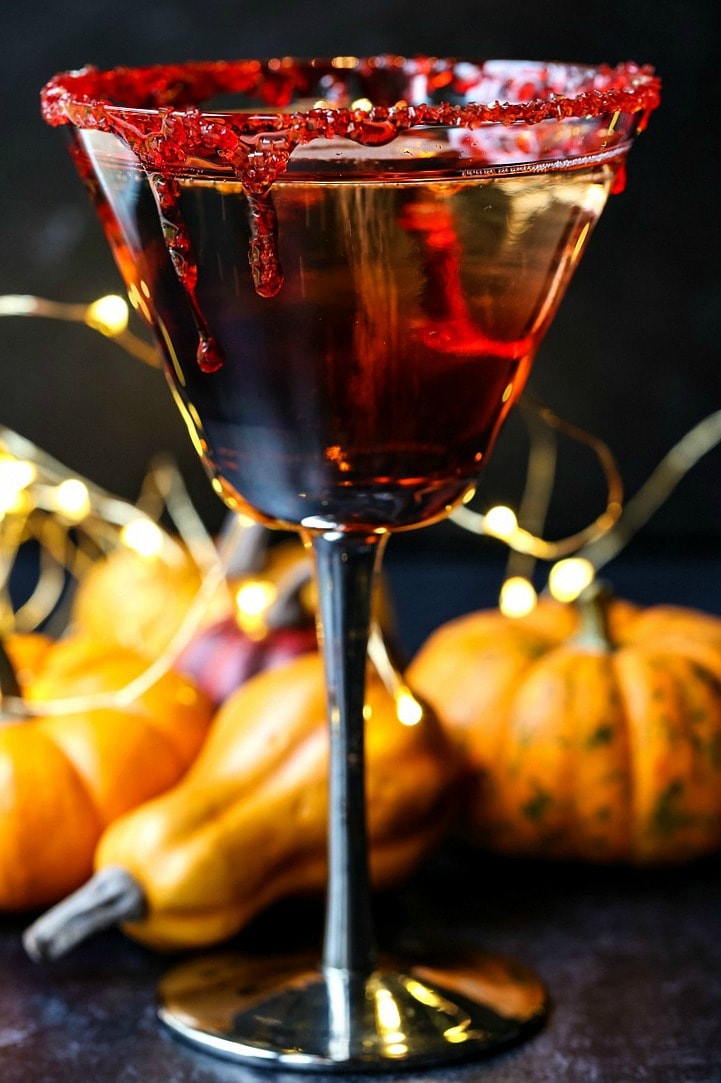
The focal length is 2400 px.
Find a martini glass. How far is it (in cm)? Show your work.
Pixel: (345, 405)
Edges: (345, 56), (345, 1065)
Span in pixels = 1065 − 56 = 1009 px
Real span ≈ 17.2 cm
Depth = focal length × real span / span in pixels = 2400 × 17.2 / 1009 = 40.9 cm
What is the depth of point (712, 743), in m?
0.50
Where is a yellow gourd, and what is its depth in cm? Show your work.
Pixel: (260, 816)
Edges: (26, 942), (435, 721)
Span in pixels = √((435 − 26)² + (942 − 721)²) = 465 px
Real span ≈ 9.2 cm
Depth = focal length × real span / span in pixels = 2400 × 9.2 / 465 = 47.5 cm
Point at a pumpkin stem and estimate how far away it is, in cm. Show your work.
Pixel: (86, 914)
Edges: (25, 950), (138, 883)
Span in pixels = √((138 − 25)² + (950 − 883)²) = 131 px
Real span ≈ 2.5 cm
Depth = focal length × real span / span in pixels = 2400 × 2.5 / 131 = 45.8 cm
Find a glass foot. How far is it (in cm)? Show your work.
Pixel: (350, 1012)
Edges: (161, 1012), (545, 1012)
Span in pixels = 545 − 161 = 384 px
Real span ≈ 7.2 cm
Depth = focal length × real span / span in pixels = 2400 × 7.2 / 384 = 45.0 cm
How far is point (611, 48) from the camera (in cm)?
63.1
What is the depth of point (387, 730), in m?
0.48
